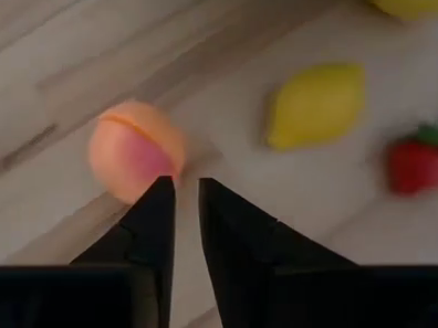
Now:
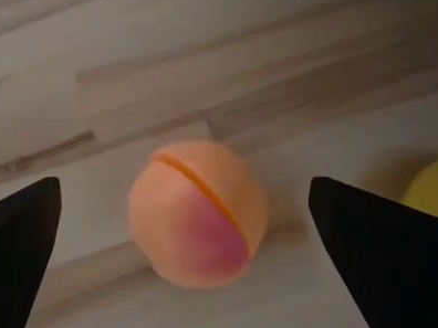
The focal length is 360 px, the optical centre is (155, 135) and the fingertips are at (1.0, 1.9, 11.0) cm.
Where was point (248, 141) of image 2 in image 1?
[167, 102]
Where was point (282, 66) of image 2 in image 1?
[179, 45]
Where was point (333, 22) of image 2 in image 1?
[208, 6]
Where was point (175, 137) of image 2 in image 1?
[114, 112]
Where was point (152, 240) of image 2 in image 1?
[111, 176]
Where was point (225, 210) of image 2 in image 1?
[149, 138]
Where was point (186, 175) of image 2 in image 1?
[120, 123]
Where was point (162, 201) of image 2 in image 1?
[109, 145]
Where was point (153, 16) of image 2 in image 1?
[81, 30]
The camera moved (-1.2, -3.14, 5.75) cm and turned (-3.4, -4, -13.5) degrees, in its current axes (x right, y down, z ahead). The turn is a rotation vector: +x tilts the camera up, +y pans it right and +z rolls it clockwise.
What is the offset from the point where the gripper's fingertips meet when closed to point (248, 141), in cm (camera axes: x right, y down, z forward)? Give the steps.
Match in image 1: (167, 102)
Lens distortion: small
With the camera's turn undone = (167, 102) rotated by (3.4, 4, 13.5) degrees = (202, 87)
Shift in y = 87 - 141 = -54 px
Pixels from centre = 87 - 135 = -48 px
Depth = (focal length * move down - pixels from centre * move ahead) / shift = (360 * (-3.14) - (-48) * 5.75) / (-54) = (-1130.4 - (-276)) / (-54) = -854.4 / (-54) = 15.8 cm
Right of the camera = (x - centre x) * depth / focal length = (248 - 155) * 15.8 / 360 = 4.1 cm
Down from the camera = (y - centre y) * depth / focal length = (141 - 135) * 15.8 / 360 = 0.3 cm
Offset = (right, down, depth) - fingertips = (4.1, 0.3, 15.8) - (1.0, 1.9, 11.0) = (3.1, -1.6, 4.8) cm
Between the fingers? no
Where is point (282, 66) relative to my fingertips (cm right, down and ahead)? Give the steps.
Match in image 1: (179, 45)
Lens distortion: small
With the camera's turn undone = (179, 45) rotated by (3.4, 4, 13.5) degrees = (228, 33)
Shift in x = 228 - 282 = -54 px
Pixels from centre = 228 - 155 = 73 px
Depth = (focal length * move right - pixels from centre * move ahead) / shift = (360 * (-1.2) - 73 * 5.75) / (-54) = (-432 - 419.75) / (-54) = -851.75 / (-54) = 15.8 cm
Right of the camera = (x - centre x) * depth / focal length = (282 - 155) * 15.8 / 360 = 5.6 cm
Down from the camera = (y - centre y) * depth / focal length = (66 - 135) * 15.8 / 360 = -3.0 cm
Offset = (right, down, depth) - fingertips = (5.6, -3.0, 15.8) - (1.0, 1.9, 11.0) = (4.6, -4.9, 4.8) cm
Between the fingers? no
